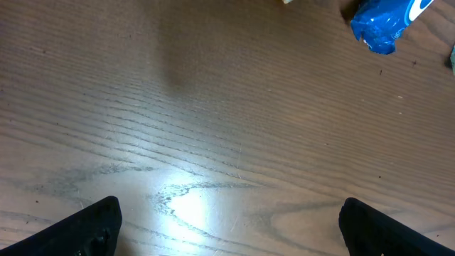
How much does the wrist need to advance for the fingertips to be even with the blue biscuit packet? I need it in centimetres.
13.3

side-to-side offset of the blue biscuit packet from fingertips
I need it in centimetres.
right by 12.5

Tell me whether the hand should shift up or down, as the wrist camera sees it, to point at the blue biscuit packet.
up

